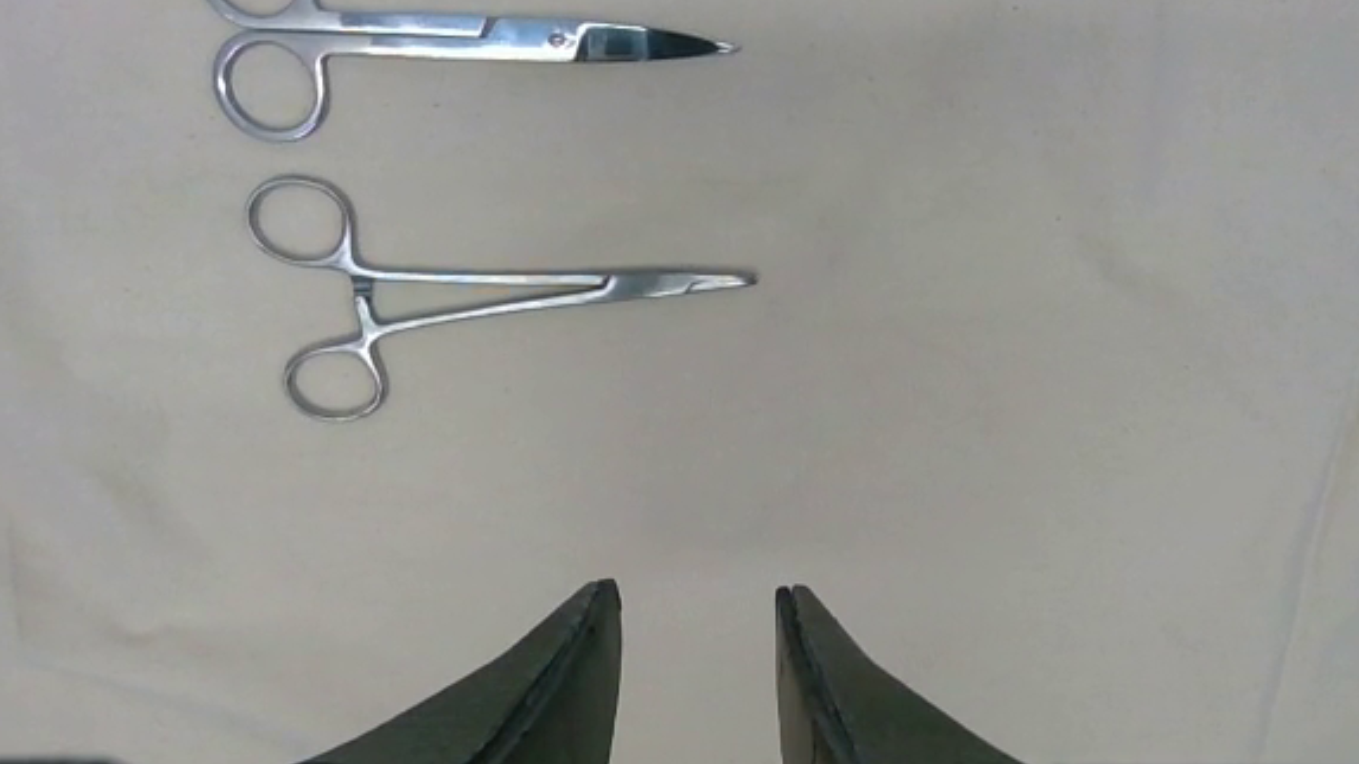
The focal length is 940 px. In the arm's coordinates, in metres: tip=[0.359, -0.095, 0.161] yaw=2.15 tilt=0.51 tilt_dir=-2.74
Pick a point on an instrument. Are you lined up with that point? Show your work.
Instrument: at (307, 32)
Spot straight below the gripper: (676, 374)
Offset right in the image ≈ -0.095 m
Offset up in the image ≈ 0.093 m
Image right, in the arm's axes = (cos(yaw), sin(yaw)) = (cos(2.15), sin(2.15)) = (-0.547, 0.837)
Image up, in the arm's axes = (-sin(yaw), cos(yaw)) = (-0.837, -0.547)
Move = offset right × image right + offset up × image up = -0.095 × (-0.547, 0.837) + 0.093 × (-0.837, -0.547) = (-0.026, -0.130) m
Target = tip + move = (0.359, -0.095) + (-0.026, -0.130) = (0.333, -0.225) m
Distance to move = √((-0.026)² + (-0.130)²) = 0.133 m
Lined up (within 0.02 m)? 0.133 ≥ 0.02, so no
